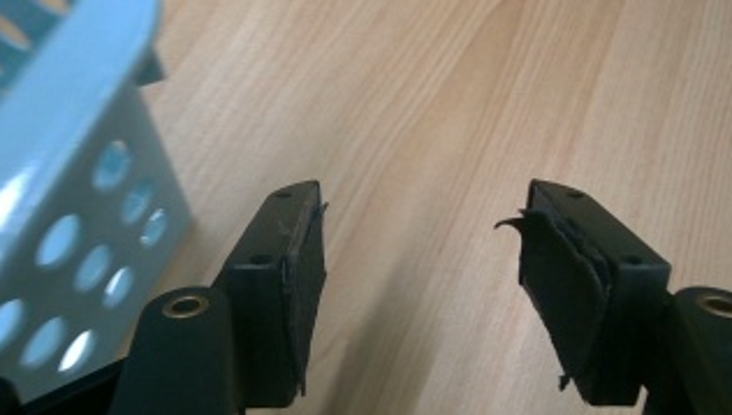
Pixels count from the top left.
Compare the depth of the surface at x=438, y=293 and the surface at x=242, y=302. Which is farther? Use a full sentence.
Answer:
As for the surface at x=438, y=293 and the surface at x=242, y=302, the farther away is the surface at x=438, y=293.
Depth check: which is nearer the camera, the surface at x=158, y=214 or the surface at x=297, y=151? Use a full sentence.
Answer:
Comparing the surface at x=158, y=214 with the surface at x=297, y=151, the nearer to the camera is the surface at x=158, y=214.
Which is the far one, the surface at x=605, y=279 or the surface at x=411, y=188? Use a full sentence.
Answer:
Between the surface at x=411, y=188 and the surface at x=605, y=279, the one that lies farther from the camera is the surface at x=411, y=188.
Estimate, in the real 3D scene, the distance from the surface at x=242, y=302 to the surface at x=605, y=279. (in cm) Use a full sentence.
Answer:
The direct distance between the surface at x=242, y=302 and the surface at x=605, y=279 works out to 5.5 cm.
What's the depth of the surface at x=418, y=89 in this frame in cm? Use a full sentence.
Answer:
The surface at x=418, y=89 sits 16.7 cm from the camera.
